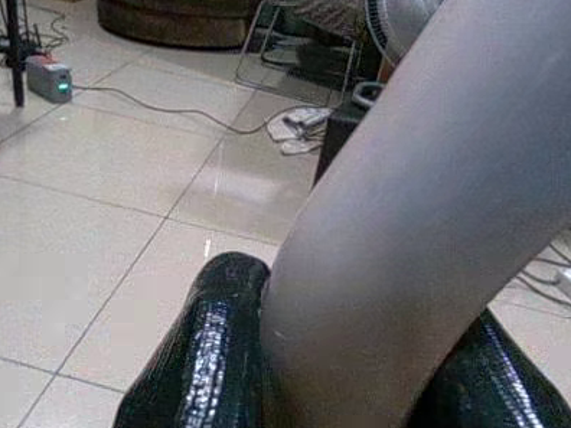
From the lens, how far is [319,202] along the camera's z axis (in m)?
0.065

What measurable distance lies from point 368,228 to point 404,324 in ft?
0.035

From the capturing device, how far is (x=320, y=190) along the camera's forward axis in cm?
6.6

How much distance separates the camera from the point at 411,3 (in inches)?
48.53

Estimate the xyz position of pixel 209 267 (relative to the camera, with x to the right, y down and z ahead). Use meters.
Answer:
(-0.011, 0.008, 0.082)

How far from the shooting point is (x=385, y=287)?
2.33 inches

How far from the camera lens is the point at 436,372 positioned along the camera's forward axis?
64mm

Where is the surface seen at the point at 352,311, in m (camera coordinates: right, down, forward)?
(0.007, 0.010, 0.061)

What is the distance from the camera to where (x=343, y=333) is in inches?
2.43

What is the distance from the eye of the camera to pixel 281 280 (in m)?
0.067

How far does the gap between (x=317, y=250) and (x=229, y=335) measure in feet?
0.045

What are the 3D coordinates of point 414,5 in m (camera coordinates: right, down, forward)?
(0.271, -0.439, 1.233)

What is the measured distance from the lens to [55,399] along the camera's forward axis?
0.840 metres

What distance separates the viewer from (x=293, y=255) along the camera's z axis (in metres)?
0.066
